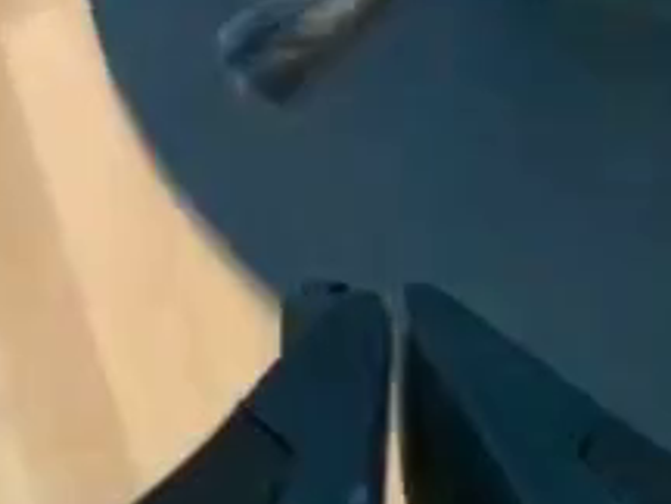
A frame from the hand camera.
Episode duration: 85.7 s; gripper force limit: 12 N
Compute the depth of the spot at (337, 4) in camera coordinates.
31.6 cm

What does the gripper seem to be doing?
It seems to be moving over the dark blue surface, perhaps to reach the shiny object, though the task isn't clear.

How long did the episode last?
85.7 s

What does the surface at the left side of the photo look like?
It is a pale, light tan surface that looks like wood.

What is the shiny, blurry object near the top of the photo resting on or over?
It appears to be on or just above the dark blue surface with a curved edge.

